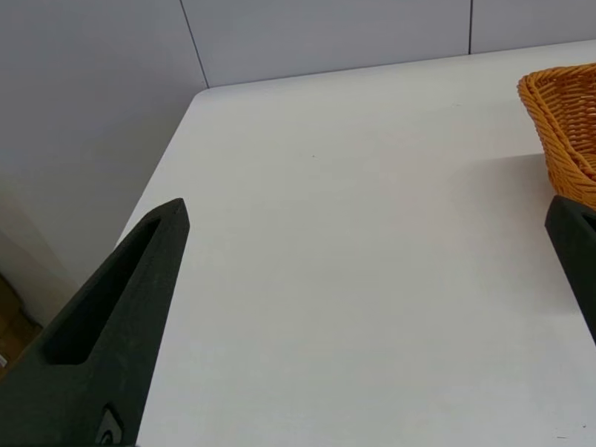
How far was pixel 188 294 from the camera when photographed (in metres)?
0.417

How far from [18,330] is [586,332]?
1264mm

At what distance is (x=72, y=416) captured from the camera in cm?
6.8

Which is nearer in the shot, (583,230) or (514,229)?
(583,230)

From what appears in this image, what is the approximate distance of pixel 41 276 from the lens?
1155 millimetres

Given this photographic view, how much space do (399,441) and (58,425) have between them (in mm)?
261

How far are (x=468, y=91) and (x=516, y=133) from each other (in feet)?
0.392

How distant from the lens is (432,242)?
0.411 meters

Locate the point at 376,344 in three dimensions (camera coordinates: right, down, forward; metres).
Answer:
(0.057, 0.088, 0.342)

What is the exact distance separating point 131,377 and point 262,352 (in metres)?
0.278

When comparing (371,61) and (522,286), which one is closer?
(522,286)

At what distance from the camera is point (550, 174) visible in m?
0.398

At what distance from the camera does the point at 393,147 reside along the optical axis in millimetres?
535

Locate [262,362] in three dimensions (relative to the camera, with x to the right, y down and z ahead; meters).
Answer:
(-0.025, 0.101, 0.349)

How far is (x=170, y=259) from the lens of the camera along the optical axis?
0.359 feet

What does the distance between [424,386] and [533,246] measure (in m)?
0.163

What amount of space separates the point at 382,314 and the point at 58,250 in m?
0.862

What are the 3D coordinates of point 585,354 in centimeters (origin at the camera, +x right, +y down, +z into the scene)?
(19.4, 8.9, 30.4)

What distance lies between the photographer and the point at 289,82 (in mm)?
723

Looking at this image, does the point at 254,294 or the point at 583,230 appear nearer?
the point at 583,230

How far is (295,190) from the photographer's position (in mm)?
506

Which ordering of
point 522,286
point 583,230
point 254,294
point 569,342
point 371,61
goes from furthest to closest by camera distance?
point 371,61, point 254,294, point 522,286, point 569,342, point 583,230

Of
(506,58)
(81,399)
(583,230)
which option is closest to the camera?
(81,399)
